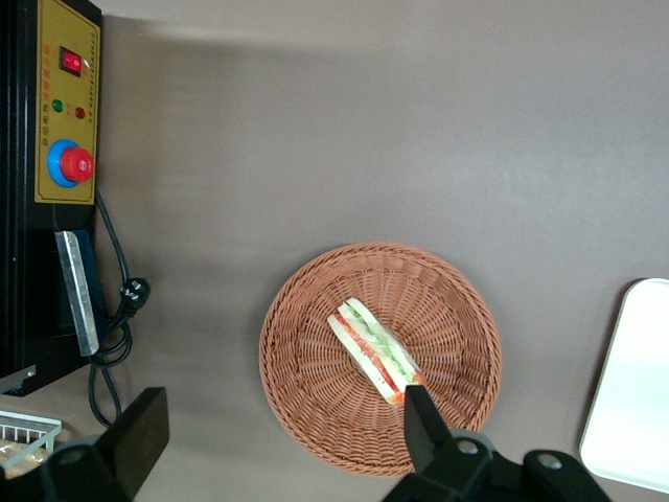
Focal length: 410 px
- distance from camera to the tray located at [636, 388]: 20.0in
- depth to the sandwich located at [372, 349]: 17.8in
- the point at [352, 100] observed depth: 20.3in
- the basket located at [302, 407] distance to camera: 21.0in
